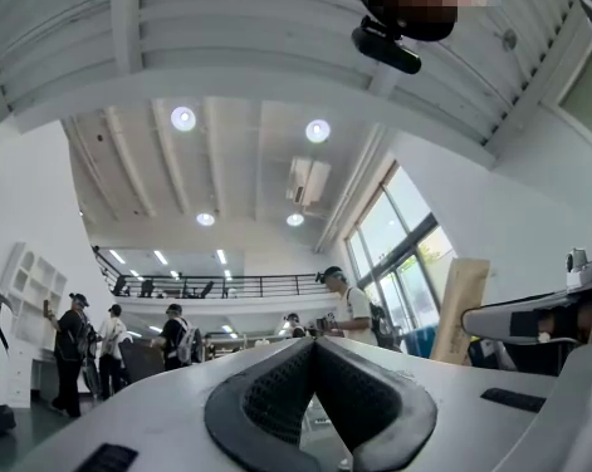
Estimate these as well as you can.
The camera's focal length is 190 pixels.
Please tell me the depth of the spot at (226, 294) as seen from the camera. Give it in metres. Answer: 5.76m
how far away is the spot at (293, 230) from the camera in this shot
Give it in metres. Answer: 7.41m
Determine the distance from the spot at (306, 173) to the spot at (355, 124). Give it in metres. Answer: 1.79m
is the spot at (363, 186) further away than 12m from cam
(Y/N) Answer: N
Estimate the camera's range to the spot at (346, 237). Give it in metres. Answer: 6.48m
